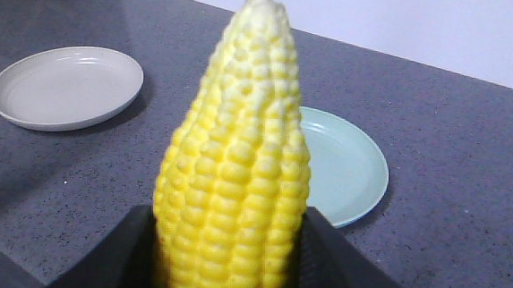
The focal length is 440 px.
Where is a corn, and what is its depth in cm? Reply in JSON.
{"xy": [229, 200], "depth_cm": 10.0}
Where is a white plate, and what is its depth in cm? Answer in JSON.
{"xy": [72, 88], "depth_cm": 65.9}
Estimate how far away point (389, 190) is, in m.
0.502
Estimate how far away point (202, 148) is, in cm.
10.2
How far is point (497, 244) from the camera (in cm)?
44.8
